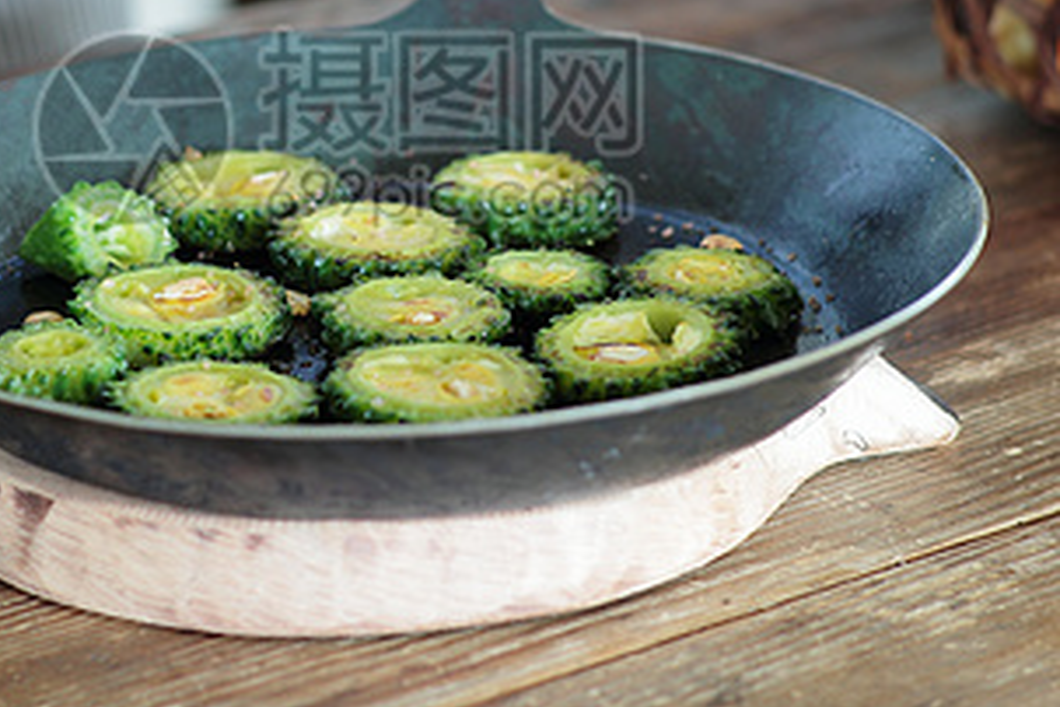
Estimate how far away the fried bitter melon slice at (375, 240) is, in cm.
109.9
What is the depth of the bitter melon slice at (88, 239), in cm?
109.1
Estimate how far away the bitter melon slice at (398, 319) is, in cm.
106.1
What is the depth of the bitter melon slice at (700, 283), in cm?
107.1
